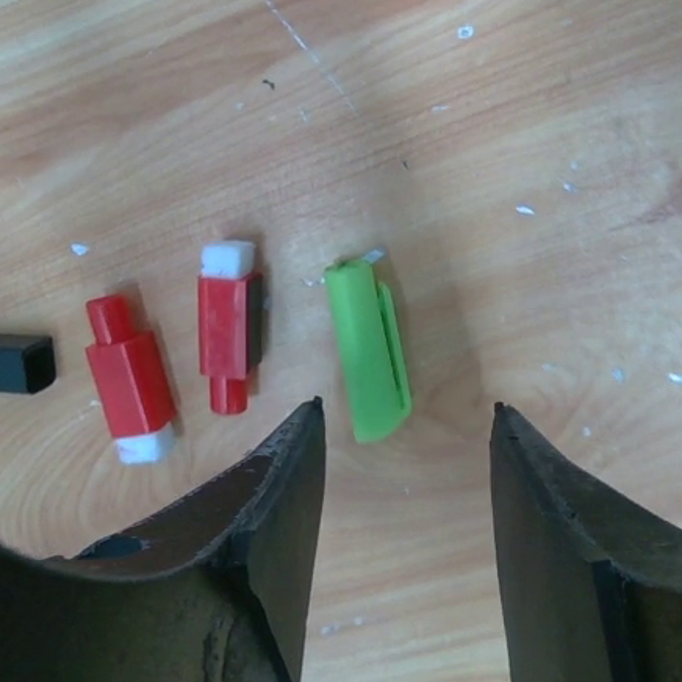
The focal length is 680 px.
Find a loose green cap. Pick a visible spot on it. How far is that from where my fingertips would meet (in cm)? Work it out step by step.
Where the fingertips would meet: at (409, 420), depth ≈ 14.9 cm
Loose green cap: at (369, 349), depth ≈ 15.5 cm
Ahead = object depth − fingertip depth = 15.5 − 14.9 = 0.6 cm
Right of the fingertips ≈ -0.9 cm
Down from the fingertips ≈ -1.5 cm
Straight-line distance = √(ahead² + right² + down²) = √(0.6² + (-0.9)² + (-1.5)²) = 1.8 cm
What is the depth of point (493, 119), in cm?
14.9
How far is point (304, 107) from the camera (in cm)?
15.1
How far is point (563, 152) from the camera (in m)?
0.150
